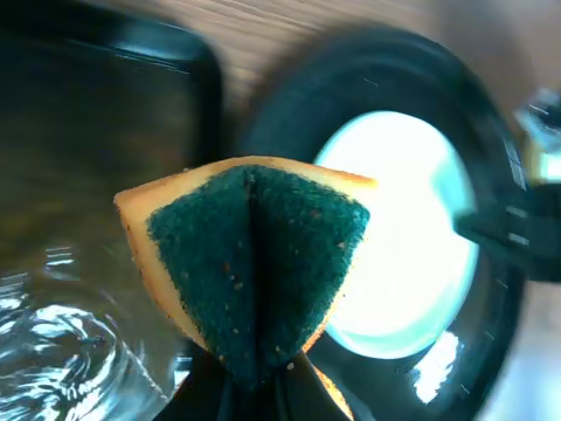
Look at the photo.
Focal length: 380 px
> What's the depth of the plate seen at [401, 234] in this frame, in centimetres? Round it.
33 cm.
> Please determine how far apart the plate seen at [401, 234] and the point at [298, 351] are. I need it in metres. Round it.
0.28 m.
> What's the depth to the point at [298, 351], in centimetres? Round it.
7 cm.
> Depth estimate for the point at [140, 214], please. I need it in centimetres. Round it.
8 cm.
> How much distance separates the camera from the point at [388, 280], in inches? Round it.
13 in.
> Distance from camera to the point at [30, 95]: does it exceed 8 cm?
Yes.
